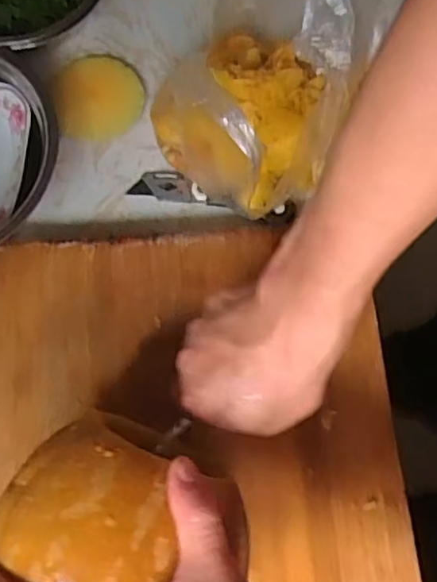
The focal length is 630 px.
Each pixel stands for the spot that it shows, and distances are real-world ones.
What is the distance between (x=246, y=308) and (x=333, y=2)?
0.243 metres

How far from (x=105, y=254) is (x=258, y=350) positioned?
0.196m

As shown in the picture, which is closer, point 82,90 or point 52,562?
point 52,562

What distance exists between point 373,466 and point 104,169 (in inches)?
12.82

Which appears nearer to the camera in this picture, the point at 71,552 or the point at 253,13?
the point at 71,552

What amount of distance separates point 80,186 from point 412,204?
0.347 metres

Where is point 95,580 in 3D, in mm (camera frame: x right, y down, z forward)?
(-59, 139, 309)

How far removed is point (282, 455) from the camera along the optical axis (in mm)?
470

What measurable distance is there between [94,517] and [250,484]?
17.1 centimetres

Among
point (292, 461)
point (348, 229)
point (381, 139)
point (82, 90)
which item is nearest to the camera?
point (381, 139)

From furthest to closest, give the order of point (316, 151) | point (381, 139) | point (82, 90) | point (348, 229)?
point (82, 90), point (316, 151), point (348, 229), point (381, 139)

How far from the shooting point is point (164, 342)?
485mm

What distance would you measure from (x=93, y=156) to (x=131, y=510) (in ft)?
1.088

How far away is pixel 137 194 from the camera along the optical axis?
21.49 inches

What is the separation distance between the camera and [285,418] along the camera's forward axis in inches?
14.77

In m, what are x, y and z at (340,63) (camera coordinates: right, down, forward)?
(0.089, -0.167, 0.457)

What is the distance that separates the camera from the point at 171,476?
0.327 meters

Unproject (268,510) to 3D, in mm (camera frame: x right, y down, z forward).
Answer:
(35, 156, 464)

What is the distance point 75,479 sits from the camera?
330mm

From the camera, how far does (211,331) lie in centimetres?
38.6

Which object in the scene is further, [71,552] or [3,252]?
[3,252]

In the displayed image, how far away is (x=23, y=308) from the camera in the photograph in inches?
19.16

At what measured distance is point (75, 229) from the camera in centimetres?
54.2
